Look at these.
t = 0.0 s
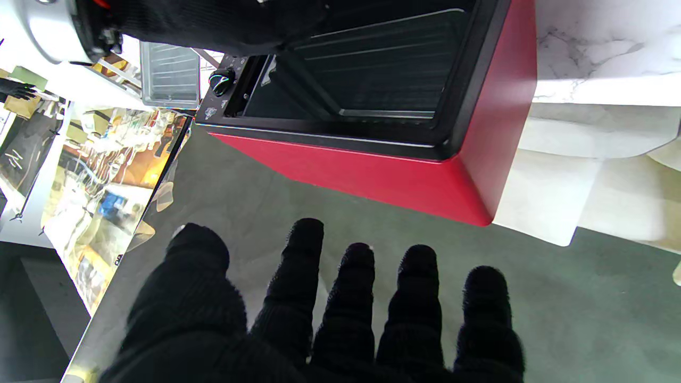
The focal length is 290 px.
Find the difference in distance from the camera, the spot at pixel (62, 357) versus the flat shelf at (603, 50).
approximately 2.688 meters
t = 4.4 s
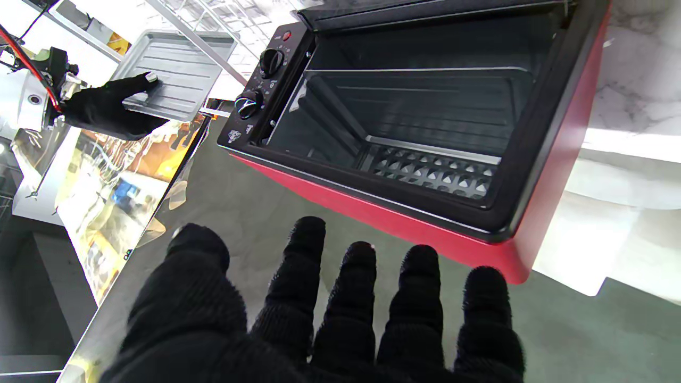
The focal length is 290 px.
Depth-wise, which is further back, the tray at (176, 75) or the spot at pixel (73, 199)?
the spot at pixel (73, 199)
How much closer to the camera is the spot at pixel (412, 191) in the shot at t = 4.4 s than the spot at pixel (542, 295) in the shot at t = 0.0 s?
0.274 meters
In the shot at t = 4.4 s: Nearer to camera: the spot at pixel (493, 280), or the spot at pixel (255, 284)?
the spot at pixel (493, 280)
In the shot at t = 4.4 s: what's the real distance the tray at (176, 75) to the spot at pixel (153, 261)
approximately 0.658 meters
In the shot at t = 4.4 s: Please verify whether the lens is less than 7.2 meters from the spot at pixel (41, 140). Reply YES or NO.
YES
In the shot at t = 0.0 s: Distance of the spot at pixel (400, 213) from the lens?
approximately 0.621 meters
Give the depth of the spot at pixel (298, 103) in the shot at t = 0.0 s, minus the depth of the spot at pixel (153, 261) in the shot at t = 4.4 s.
-0.500 meters
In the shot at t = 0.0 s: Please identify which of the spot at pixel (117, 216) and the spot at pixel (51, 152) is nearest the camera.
the spot at pixel (117, 216)
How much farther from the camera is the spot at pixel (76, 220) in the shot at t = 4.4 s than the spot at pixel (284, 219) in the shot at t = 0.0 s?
1.259 meters
